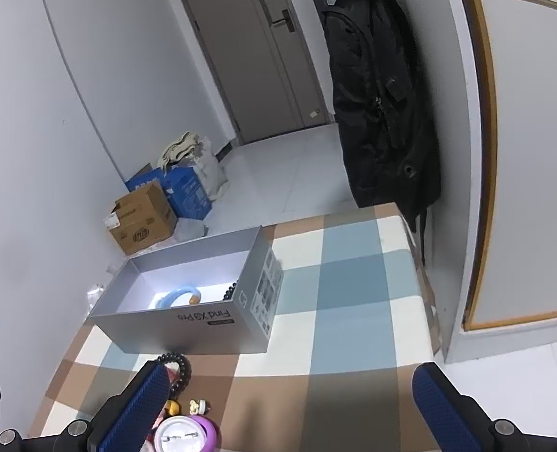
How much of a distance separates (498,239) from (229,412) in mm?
404

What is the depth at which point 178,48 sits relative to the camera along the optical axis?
78.77 inches

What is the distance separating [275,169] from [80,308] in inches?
53.55

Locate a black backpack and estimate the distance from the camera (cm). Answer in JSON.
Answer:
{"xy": [380, 106], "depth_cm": 39.7}

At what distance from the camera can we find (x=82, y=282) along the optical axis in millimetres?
1032

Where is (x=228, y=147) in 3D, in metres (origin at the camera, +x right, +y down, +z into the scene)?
(-0.456, -0.735, 2.639)

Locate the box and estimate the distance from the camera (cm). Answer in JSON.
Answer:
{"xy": [189, 325], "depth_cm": 21.8}

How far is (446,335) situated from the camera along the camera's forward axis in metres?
0.52

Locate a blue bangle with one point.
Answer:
[177,299]

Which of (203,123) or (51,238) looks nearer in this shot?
(51,238)

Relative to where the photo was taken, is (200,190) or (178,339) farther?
(200,190)

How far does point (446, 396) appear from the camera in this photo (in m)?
0.07

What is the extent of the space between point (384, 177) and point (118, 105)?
1535 millimetres

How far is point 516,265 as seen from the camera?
35.1 cm

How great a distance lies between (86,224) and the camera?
3.658 ft

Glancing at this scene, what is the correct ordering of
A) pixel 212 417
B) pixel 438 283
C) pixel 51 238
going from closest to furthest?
pixel 212 417, pixel 438 283, pixel 51 238

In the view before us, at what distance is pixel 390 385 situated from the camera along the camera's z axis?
0.532ft

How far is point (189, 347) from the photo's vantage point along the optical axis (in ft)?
0.78

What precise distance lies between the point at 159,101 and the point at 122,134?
18.59 inches

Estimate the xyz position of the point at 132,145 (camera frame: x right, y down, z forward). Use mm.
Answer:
(-814, -482, 1475)
